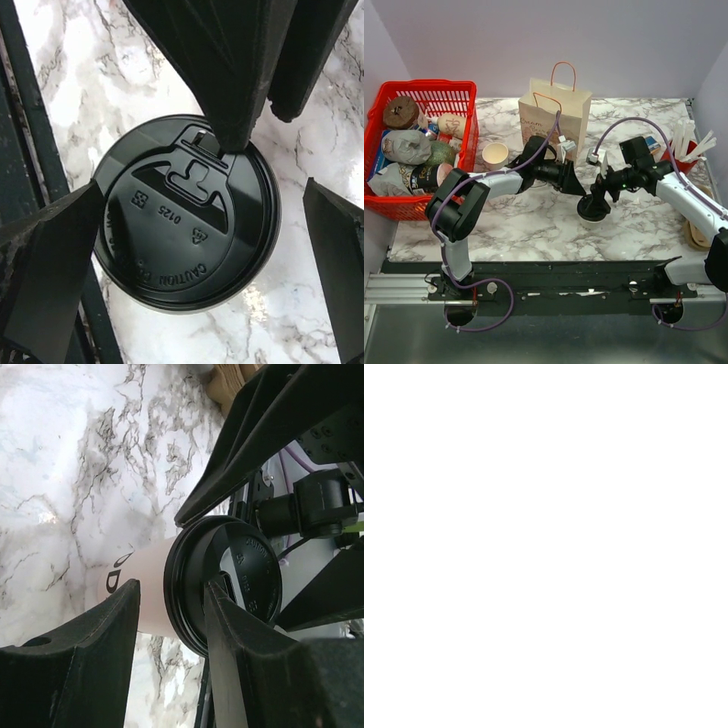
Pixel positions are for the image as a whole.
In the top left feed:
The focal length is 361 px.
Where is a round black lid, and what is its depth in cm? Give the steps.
Pixel: (186, 217)
Edge pixels: (187, 115), (187, 312)
Size in the image = 312 − 115 = 197 px
Actual size ≈ 8.6 cm
Distance = focal length × actual size ÷ size in the image = 361 × 8.6 ÷ 197 = 15.8 cm
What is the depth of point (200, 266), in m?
0.15
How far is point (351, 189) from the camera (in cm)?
25.3
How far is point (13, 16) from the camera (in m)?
0.33
